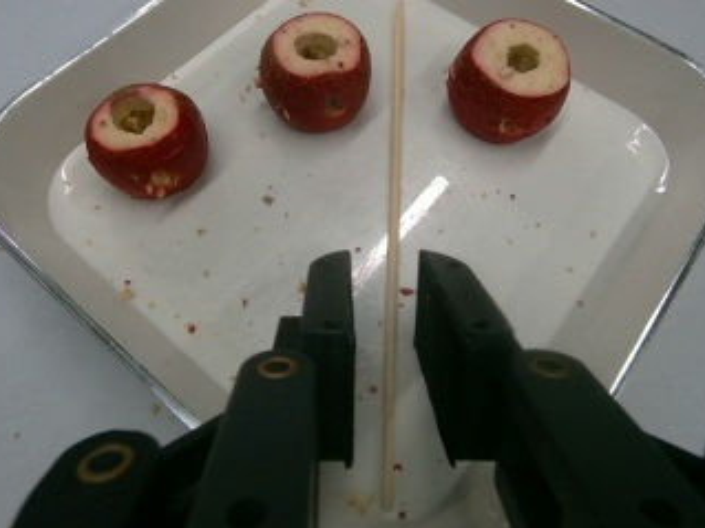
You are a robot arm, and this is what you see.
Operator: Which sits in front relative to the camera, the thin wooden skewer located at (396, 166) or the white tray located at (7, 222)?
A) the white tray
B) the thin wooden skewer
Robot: A
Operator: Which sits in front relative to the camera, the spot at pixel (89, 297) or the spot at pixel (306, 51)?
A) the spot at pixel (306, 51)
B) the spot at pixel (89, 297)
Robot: B
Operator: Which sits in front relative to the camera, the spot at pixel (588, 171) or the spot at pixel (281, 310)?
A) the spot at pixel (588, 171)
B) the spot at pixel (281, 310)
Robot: B
